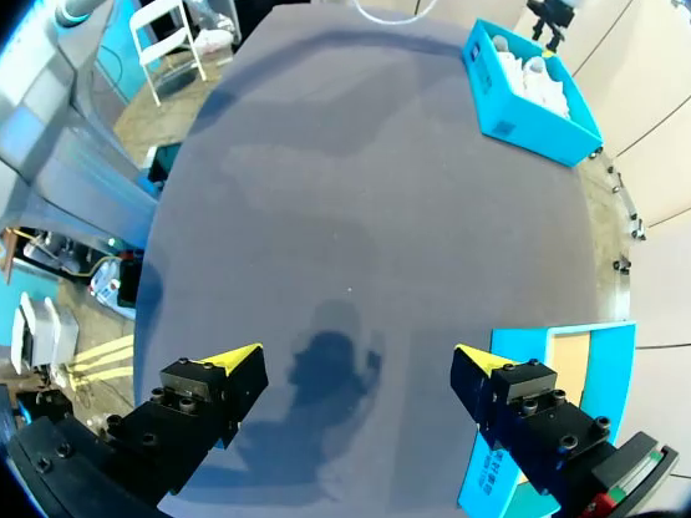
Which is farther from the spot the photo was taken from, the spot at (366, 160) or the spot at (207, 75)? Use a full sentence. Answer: Comparing the spot at (207, 75) and the spot at (366, 160), the more distant object is the spot at (207, 75).
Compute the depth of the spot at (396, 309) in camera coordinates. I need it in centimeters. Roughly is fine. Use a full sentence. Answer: The camera is separated from the spot at (396, 309) by 39 cm.
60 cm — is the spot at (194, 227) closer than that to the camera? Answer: yes
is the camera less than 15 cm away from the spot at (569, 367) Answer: no
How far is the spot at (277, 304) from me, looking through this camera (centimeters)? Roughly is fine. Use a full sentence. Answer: The camera sees the spot at (277, 304) at a depth of 39 cm.
